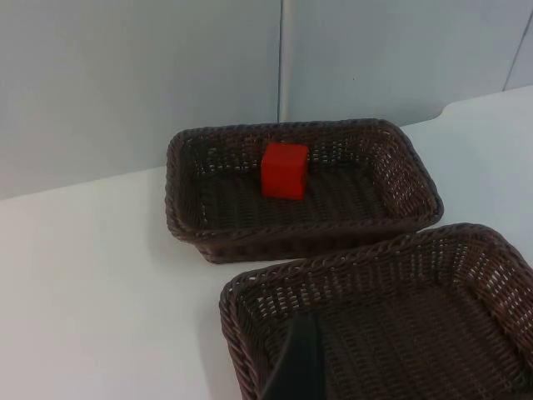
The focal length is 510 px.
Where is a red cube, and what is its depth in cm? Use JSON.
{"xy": [284, 164], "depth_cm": 58.8}
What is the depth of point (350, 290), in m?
0.512
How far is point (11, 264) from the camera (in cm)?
56.3
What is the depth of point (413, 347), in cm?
48.3
